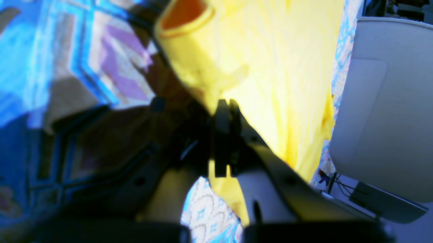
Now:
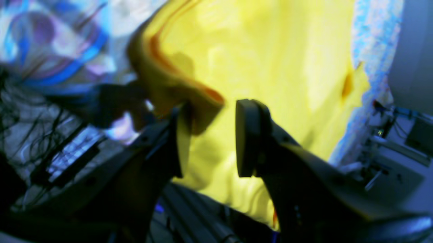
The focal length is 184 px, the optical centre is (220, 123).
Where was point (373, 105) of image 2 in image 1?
[319, 174]
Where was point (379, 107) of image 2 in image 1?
[324, 176]
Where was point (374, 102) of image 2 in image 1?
[320, 171]
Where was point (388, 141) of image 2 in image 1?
[335, 198]
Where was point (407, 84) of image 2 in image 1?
[347, 157]
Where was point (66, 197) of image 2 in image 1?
on the gripper
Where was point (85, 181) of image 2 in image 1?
on the gripper
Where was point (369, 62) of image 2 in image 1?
[313, 153]
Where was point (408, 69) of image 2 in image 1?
[345, 145]
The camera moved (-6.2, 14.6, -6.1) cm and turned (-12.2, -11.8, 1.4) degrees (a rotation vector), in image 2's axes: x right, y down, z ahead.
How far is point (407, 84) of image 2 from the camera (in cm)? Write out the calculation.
Same point in image 1: (347, 157)
Lens distortion: too large to triangulate
Depth by eye ≈ 79.2 cm
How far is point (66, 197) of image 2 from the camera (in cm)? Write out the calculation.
Same point in image 1: it moves with the camera, so can't triangulate
Depth by eye ≈ 5.3 cm
